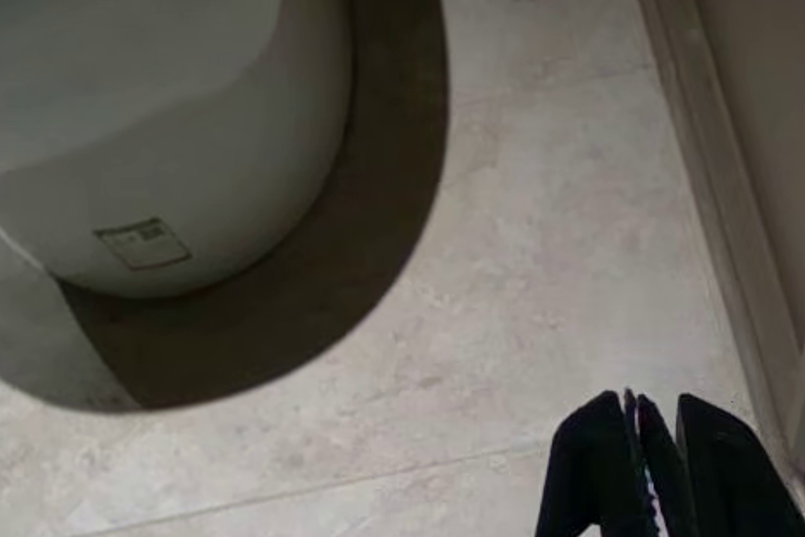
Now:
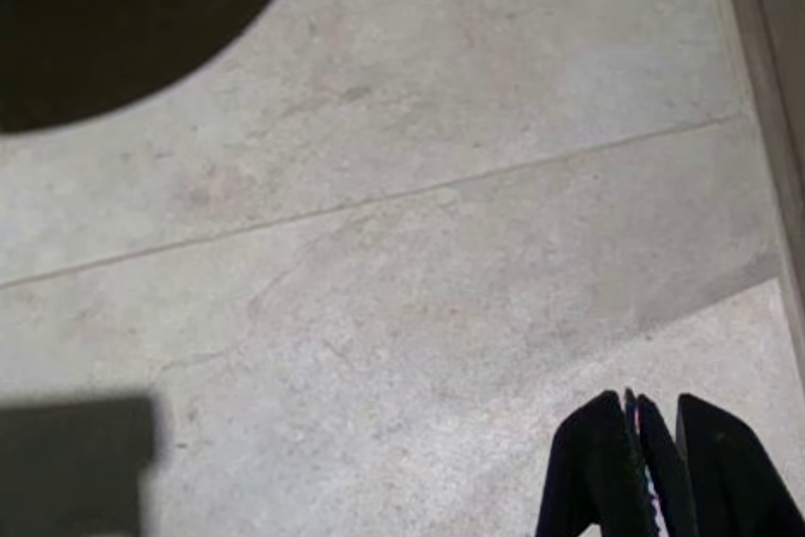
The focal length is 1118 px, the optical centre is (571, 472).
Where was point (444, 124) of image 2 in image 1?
[499, 406]
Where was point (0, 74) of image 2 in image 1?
[148, 369]
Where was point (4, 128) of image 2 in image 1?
[145, 407]
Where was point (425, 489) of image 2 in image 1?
out of view
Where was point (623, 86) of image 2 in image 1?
[642, 378]
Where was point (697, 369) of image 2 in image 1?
out of view
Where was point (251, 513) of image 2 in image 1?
out of view
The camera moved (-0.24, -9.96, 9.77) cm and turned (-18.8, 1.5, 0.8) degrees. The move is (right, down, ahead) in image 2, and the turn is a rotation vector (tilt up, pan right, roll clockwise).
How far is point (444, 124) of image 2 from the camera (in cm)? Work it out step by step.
In image 1: (499, 406)
Lens distortion: small
Corrected for the turn = (499, 406) rotated by (18.8, -1.5, -0.8) degrees = (459, 17)
Disparity in y = 17 − 124 = -107 px
Pixels from centre = 17 − 472 = -455 px
Depth = (focal length × move down − pixels from centre × move ahead) ÷ disparity = (1118 × (-9.96) − (-455) × 9.77) ÷ (-107) = (-11135.28 − (-4445.35)) ÷ (-107) = -6689.93 ÷ (-107) = 62.5 cm
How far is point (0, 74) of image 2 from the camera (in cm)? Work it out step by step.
In image 1: (148, 369)
Lens distortion: small
Corrected for the turn = (148, 369) rotated by (18.8, -1.5, -0.8) degrees = (70, -24)
Disparity in y = -24 − 74 = -98 px
Pixels from centre = -24 − 472 = -496 px
Depth = (focal length × move down − pixels from centre × move ahead) ÷ disparity = (1118 × (-9.96) − (-496) × 9.77) ÷ (-98) = (-11135.28 − (-4845.92)) ÷ (-98) = -6289.36 ÷ (-98) = 64.2 cm
